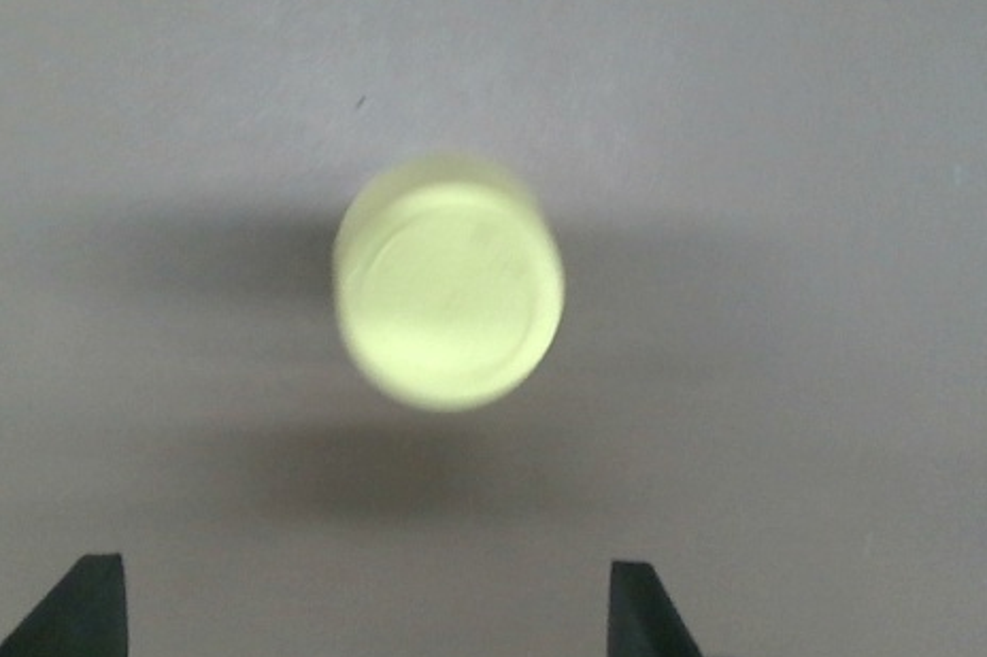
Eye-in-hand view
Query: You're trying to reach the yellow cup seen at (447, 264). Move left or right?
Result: Right
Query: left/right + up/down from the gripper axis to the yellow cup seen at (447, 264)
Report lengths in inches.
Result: Right: 0.6 in; up: 2.3 in
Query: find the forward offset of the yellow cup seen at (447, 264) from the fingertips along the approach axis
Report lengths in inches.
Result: Around 1.8 in
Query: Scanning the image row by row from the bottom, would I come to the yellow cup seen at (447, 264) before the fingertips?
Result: No
